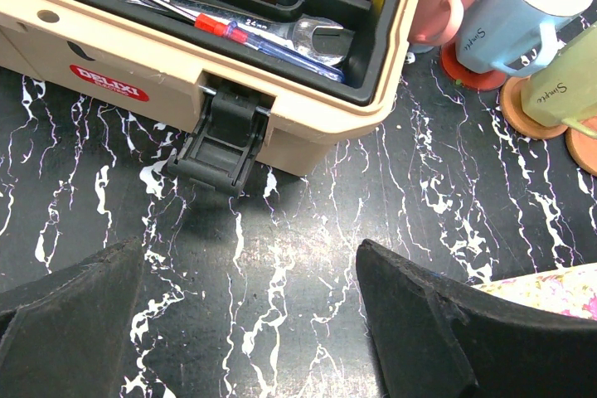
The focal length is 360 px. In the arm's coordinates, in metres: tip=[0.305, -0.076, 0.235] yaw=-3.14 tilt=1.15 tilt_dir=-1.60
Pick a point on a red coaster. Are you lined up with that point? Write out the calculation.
Red coaster: at (484, 82)
Spot straight below the gripper: (233, 279)
Error right in the picture ≈ 0.304 m
Error up in the picture ≈ 0.241 m
Picture right, in the arm's axes = (cos(yaw), sin(yaw)) = (cos(-3.14), sin(-3.14)) = (-1.000, -0.002)
Picture up, in the arm's axes = (-sin(yaw), cos(yaw)) = (0.002, -1.000)
Move = error right × picture right + error up × picture up = 0.304 × (-1.000, -0.002) + 0.241 × (0.002, -1.000) = (-0.304, -0.242) m
Target = tip + move = (0.305, -0.076) + (-0.304, -0.242) = (0.001, -0.318) m
Length of the move = √((-0.304)² + (-0.242)²) = 0.389 m
Lined up (within 0.02 m)? 0.389 ≥ 0.02, so no
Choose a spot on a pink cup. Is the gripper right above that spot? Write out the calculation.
Pink cup: at (440, 24)
Spot straight below the gripper: (233, 279)
Error right in the picture ≈ 0.204 m
Error up in the picture ≈ 0.253 m
Picture right, in the arm's axes = (cos(yaw), sin(yaw)) = (cos(-3.14), sin(-3.14)) = (-1.000, -0.002)
Picture up, in the arm's axes = (-sin(yaw), cos(yaw)) = (0.002, -1.000)
Move = error right × picture right + error up × picture up = 0.204 × (-1.000, -0.002) + 0.253 × (0.002, -1.000) = (-0.203, -0.253) m
Target = tip + move = (0.305, -0.076) + (-0.203, -0.253) = (0.102, -0.329) m
Length of the move = √((-0.203)² + (-0.253)²) = 0.324 m
Lined up (within 0.02 m)? 0.324 ≥ 0.02, so no
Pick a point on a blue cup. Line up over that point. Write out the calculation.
Blue cup: at (508, 26)
Spot straight below the gripper: (233, 279)
Error right in the picture ≈ 0.270 m
Error up in the picture ≈ 0.248 m
Picture right, in the arm's axes = (cos(yaw), sin(yaw)) = (cos(-3.14), sin(-3.14)) = (-1.000, -0.002)
Picture up, in the arm's axes = (-sin(yaw), cos(yaw)) = (0.002, -1.000)
Move = error right × picture right + error up × picture up = 0.270 × (-1.000, -0.002) + 0.248 × (0.002, -1.000) = (-0.270, -0.249) m
Target = tip + move = (0.305, -0.076) + (-0.270, -0.249) = (0.035, -0.325) m
Length of the move = √((-0.270)² + (-0.249)²) = 0.367 m
Lined up before moving (within 0.02 m)? 0.367 ≥ 0.02, so no
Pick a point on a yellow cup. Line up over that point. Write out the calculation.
Yellow cup: at (567, 91)
Spot straight below the gripper: (233, 279)
Error right in the picture ≈ 0.337 m
Error up in the picture ≈ 0.188 m
Picture right, in the arm's axes = (cos(yaw), sin(yaw)) = (cos(-3.14), sin(-3.14)) = (-1.000, -0.002)
Picture up, in the arm's axes = (-sin(yaw), cos(yaw)) = (0.002, -1.000)
Move = error right × picture right + error up × picture up = 0.337 × (-1.000, -0.002) + 0.188 × (0.002, -1.000) = (-0.337, -0.189) m
Target = tip + move = (0.305, -0.076) + (-0.337, -0.189) = (-0.032, -0.265) m
Length of the move = √((-0.337)² + (-0.189)²) = 0.386 m
Lined up before moving (within 0.02 m)? 0.386 ≥ 0.02, so no
